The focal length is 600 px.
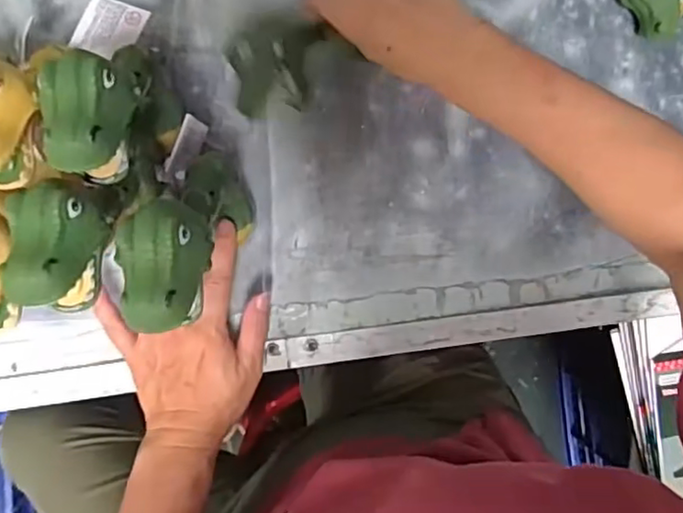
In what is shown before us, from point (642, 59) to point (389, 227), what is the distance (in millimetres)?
275

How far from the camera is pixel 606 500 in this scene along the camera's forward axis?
26.3 centimetres

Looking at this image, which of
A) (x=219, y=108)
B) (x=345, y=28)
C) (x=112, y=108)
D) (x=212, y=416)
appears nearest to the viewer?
(x=112, y=108)

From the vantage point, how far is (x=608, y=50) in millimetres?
509

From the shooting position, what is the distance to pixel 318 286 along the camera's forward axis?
51.6 cm

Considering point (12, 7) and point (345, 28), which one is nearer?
point (345, 28)

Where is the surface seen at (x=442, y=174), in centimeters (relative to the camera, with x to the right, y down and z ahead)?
(9.0, -7.2, 51.2)

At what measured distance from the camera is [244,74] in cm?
45.5

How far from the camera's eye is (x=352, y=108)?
51.8 cm

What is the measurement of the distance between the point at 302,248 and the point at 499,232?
170 mm

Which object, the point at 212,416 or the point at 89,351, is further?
the point at 89,351

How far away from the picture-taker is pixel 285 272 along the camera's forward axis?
1.693ft

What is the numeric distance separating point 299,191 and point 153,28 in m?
0.186

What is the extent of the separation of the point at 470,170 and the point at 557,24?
15.7 cm

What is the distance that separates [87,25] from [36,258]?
0.771ft

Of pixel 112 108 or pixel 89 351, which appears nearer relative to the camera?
pixel 112 108

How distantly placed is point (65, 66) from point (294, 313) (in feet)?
0.840

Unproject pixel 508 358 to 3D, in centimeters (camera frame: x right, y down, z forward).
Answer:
(33.3, 19.7, 117.1)

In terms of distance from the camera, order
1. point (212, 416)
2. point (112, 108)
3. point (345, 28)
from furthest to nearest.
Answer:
point (212, 416)
point (345, 28)
point (112, 108)

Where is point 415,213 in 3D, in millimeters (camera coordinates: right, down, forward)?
(66, -38, 513)

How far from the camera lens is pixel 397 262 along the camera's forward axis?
51.3 cm

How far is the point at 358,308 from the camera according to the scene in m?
0.513

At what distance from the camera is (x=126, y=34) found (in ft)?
1.580
